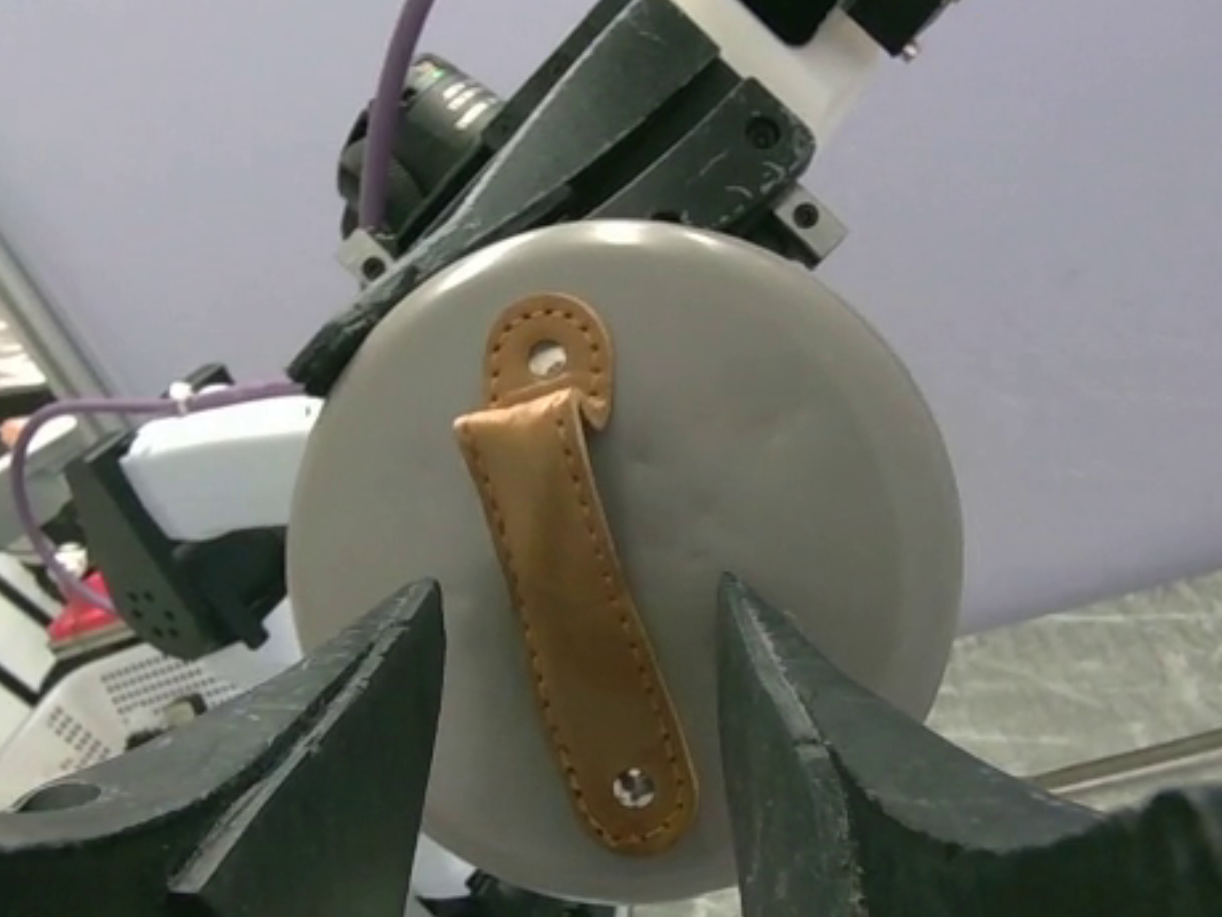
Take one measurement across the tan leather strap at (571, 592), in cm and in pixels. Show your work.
True size ~ 8.3 cm
Edge pixels: (516, 305), (621, 850)
Apparent size = sqrt((621 - 516)**2 + (850 - 305)**2) = 555 px
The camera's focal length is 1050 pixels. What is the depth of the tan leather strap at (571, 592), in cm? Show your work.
Distance = focal length * true size / apparent size = 1050 * 8.3 / 555 = 15.7 cm
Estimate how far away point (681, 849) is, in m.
0.159
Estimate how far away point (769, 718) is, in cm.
9.8
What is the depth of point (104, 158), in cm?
73.5
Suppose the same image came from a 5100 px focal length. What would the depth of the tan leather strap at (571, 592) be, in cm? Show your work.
Distance = focal length * true size / apparent size = 5100 * 8.3 / 555 = 76.3 cm
